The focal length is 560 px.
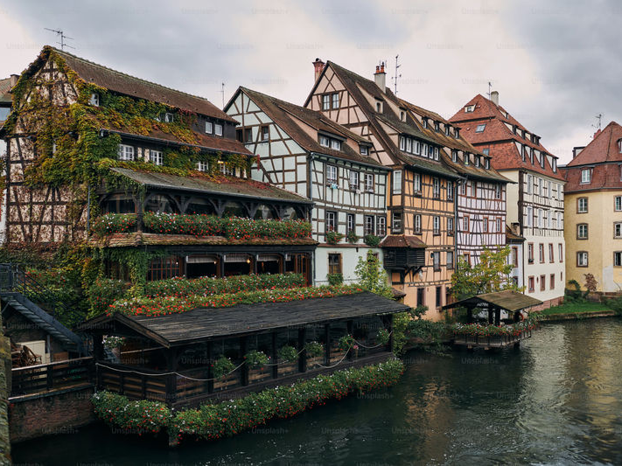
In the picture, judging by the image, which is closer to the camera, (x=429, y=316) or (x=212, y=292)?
(x=212, y=292)

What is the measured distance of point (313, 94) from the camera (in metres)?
37.3

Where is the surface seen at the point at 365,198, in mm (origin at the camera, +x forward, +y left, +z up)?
(32408, -3115, 1960)

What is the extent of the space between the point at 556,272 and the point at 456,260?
54.4ft

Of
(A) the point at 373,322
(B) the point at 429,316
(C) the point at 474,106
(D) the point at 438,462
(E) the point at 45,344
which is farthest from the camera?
(C) the point at 474,106

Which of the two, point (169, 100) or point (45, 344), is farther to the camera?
point (169, 100)

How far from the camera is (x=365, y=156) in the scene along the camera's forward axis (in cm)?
3378

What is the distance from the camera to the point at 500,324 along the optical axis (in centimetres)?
3230

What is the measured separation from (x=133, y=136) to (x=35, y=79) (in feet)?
17.6

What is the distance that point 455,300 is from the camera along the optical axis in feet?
123

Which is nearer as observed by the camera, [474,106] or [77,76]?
[77,76]

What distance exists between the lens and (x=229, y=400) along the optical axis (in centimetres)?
1763

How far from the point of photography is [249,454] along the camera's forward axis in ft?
52.7

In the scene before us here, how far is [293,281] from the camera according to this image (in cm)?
2649

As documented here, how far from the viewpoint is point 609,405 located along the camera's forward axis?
21.3m

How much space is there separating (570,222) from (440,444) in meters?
42.4

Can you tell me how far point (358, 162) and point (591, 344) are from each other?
17.4 meters

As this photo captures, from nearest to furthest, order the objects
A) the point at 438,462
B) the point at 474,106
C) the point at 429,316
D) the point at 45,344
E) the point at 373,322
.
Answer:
1. the point at 438,462
2. the point at 45,344
3. the point at 373,322
4. the point at 429,316
5. the point at 474,106

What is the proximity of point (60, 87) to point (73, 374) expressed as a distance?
40.5ft

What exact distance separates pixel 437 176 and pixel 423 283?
23.1 ft

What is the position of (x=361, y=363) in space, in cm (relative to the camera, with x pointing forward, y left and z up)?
(2316, -208, -535)

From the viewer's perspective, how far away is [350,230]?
3127cm

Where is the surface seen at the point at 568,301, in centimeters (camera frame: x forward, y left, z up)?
(4967, -2256, -599)
